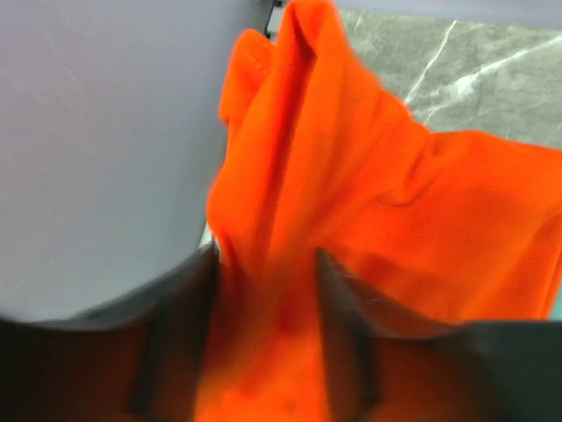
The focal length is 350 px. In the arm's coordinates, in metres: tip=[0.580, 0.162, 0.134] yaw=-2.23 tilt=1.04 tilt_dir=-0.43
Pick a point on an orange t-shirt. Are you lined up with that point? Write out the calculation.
Orange t-shirt: pixel (395, 202)
Spot straight below the gripper: (266, 254)
Offset right in the picture ≈ 0.052 m
Offset up in the picture ≈ 0.026 m
Picture right, in the arm's axes = (cos(yaw), sin(yaw)) = (cos(-2.23), sin(-2.23)) = (-0.612, -0.790)
Picture up, in the arm's axes = (-sin(yaw), cos(yaw)) = (0.790, -0.612)
Move = offset right * picture right + offset up * picture up = 0.052 * (-0.612, -0.790) + 0.026 * (0.790, -0.612) = (-0.011, -0.057) m
Goal = tip + move = (0.580, 0.162) + (-0.011, -0.057) = (0.569, 0.105) m
Distance to move = sqrt((-0.011)^2 + (-0.057)^2) = 0.058 m
Lined up (within 0.02 m)? 0.058 >= 0.02, so no
